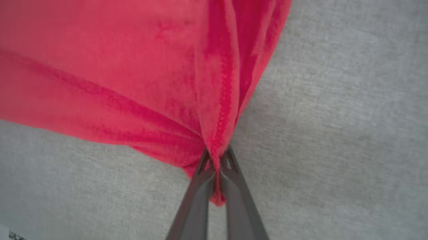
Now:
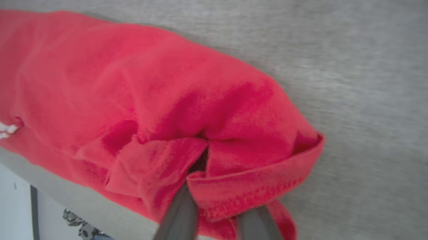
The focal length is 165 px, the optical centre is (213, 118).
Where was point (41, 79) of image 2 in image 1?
out of view
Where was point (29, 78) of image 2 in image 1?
out of view
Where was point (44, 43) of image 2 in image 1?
out of view
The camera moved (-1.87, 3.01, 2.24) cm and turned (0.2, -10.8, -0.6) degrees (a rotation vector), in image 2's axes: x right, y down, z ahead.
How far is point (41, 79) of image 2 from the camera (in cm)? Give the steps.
Match in image 1: out of view, so can't triangulate
Estimated depth ≈ 14.3 cm
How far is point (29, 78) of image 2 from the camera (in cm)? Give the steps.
Match in image 1: out of view, so can't triangulate
Estimated depth ≈ 14.8 cm
